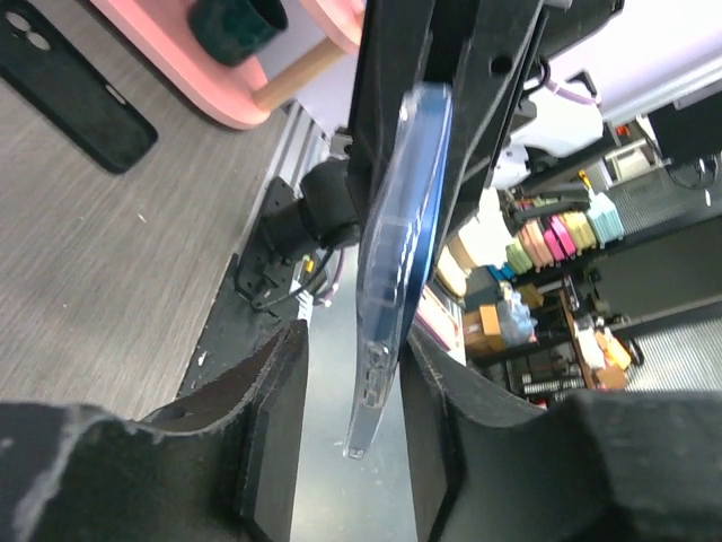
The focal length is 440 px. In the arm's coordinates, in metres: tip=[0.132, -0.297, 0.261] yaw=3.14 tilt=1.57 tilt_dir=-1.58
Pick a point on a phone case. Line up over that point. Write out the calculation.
Phone case: pixel (41, 62)
Where the gripper would land: (27, 466)
Offset right in the image ≈ -0.124 m (measured in the arm's xy plane; from this camera angle, the point appears right of the landing spot)
Offset up in the image ≈ 0.289 m
Image right, in the arm's axes = (cos(yaw), sin(yaw)) = (cos(3.14), sin(3.14)) = (-1.000, 0.002)
Image up, in the arm's axes = (-sin(yaw), cos(yaw)) = (-0.002, -1.000)
Move = offset right · image right + offset up · image up = -0.124 · (-1.000, 0.002) + 0.289 · (-0.002, -1.000) = (0.123, -0.289) m
Goal = tip + move = (0.132, -0.297) + (0.123, -0.289) = (0.255, -0.586) m
Distance to move = √(0.123² + (-0.289)²) = 0.314 m
Lined up to begin with (within 0.02 m)? 0.314 ≥ 0.02, so no
